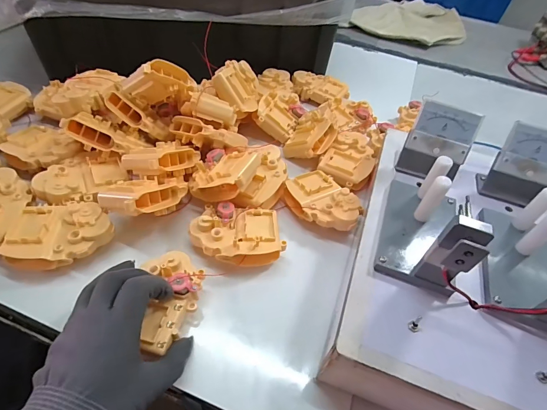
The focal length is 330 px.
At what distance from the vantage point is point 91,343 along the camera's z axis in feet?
0.785

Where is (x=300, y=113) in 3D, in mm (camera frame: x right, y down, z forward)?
(43, -144, 525)

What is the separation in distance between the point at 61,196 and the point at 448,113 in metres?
0.432

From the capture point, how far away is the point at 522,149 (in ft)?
1.179

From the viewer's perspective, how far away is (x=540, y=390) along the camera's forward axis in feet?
0.811

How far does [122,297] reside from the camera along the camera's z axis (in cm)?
25.8

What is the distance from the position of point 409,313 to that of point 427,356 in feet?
0.112

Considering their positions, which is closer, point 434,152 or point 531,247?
point 531,247

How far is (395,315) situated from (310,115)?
330 millimetres

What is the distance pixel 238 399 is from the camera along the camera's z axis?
28.8 cm

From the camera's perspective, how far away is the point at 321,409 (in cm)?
28.8

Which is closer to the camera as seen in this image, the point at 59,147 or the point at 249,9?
the point at 59,147

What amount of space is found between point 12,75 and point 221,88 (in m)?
0.484

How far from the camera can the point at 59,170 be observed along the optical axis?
38.4 centimetres

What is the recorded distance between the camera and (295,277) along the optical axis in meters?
0.365

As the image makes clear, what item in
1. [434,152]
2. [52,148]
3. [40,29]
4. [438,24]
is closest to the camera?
[434,152]

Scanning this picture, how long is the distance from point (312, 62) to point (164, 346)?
0.535m

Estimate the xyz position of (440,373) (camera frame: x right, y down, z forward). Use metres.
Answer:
(0.124, 0.125, 0.247)

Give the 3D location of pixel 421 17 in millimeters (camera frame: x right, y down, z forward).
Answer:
(420, -531, 942)

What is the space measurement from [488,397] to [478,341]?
0.042m

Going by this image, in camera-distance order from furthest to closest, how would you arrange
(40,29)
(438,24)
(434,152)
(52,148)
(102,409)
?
(438,24)
(40,29)
(52,148)
(434,152)
(102,409)

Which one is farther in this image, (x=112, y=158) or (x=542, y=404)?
(x=112, y=158)

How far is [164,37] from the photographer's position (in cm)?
53.0
